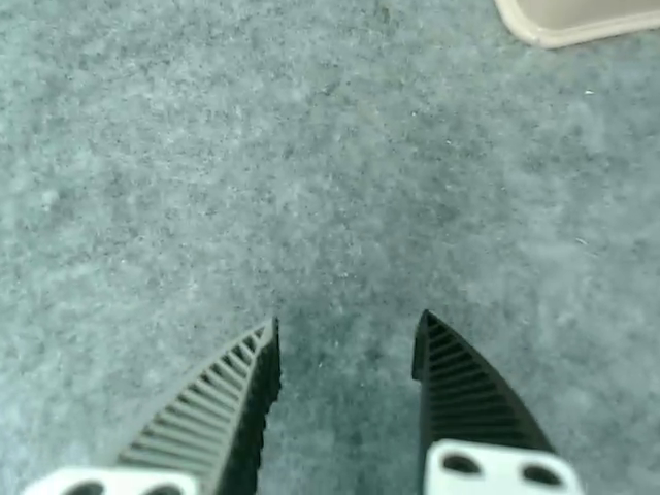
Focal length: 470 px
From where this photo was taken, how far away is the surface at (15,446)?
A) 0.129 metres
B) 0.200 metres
A
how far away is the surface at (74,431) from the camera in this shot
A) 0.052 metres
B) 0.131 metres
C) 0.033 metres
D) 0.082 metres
B
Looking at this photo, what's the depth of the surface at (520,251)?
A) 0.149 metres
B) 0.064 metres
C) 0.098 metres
A
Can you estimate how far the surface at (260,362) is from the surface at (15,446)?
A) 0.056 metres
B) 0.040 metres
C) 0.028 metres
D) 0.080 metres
D
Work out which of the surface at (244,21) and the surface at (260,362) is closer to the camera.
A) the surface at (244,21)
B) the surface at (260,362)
B
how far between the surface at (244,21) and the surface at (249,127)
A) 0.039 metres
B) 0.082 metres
A
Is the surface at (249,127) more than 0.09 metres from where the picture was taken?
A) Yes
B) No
A
